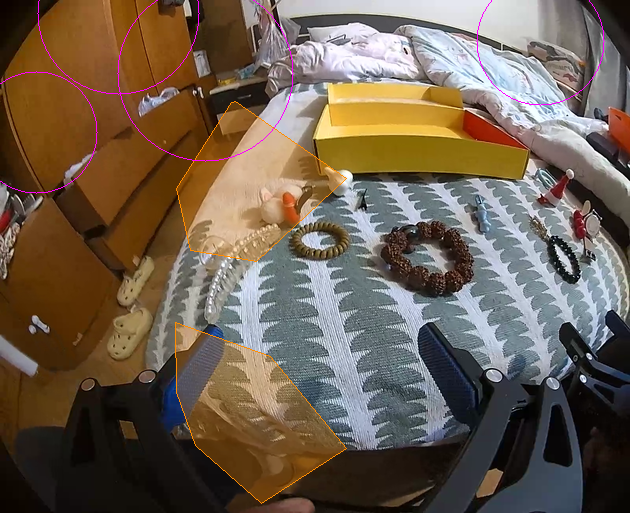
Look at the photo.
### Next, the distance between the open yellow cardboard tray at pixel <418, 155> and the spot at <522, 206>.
0.173 m

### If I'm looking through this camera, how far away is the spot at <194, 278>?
0.238 m

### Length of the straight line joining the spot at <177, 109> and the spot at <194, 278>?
1.091 m

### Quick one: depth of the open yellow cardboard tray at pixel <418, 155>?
0.285 m

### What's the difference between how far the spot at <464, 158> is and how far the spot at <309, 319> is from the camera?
0.087 m

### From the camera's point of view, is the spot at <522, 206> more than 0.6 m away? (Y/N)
N

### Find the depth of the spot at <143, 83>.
0.744 m

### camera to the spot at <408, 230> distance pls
0.229 m

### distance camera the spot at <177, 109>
0.862 m

